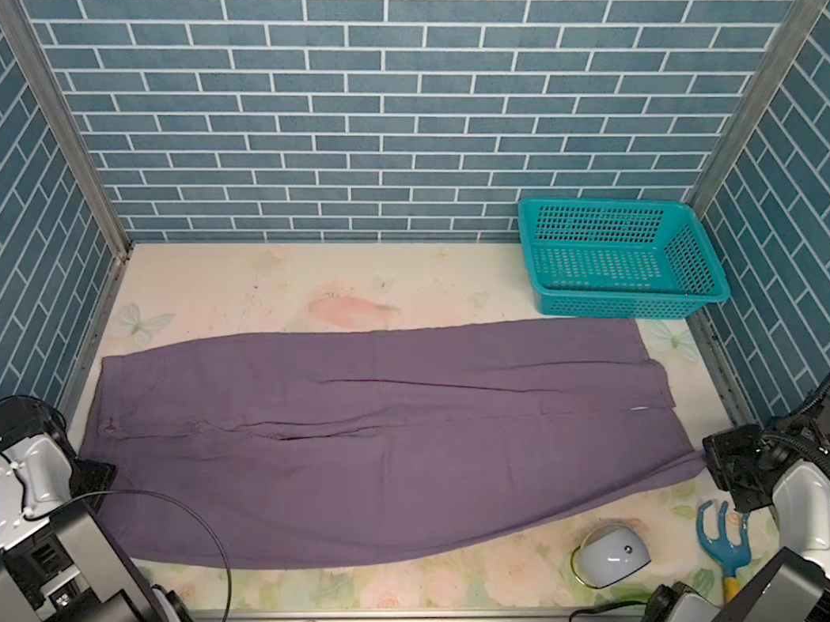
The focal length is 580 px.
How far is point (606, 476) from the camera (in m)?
0.920
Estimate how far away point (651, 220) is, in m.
1.194
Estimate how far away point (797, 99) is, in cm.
92.5
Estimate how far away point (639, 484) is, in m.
0.837
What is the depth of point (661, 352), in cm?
107.8
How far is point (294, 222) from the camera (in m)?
1.240
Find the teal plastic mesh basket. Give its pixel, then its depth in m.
(581, 258), 1.217 m
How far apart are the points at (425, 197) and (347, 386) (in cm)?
42.8
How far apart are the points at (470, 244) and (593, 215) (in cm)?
26.0
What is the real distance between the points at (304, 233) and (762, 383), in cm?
91.2
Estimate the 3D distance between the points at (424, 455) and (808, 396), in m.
0.514
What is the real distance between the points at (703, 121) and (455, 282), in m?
0.537
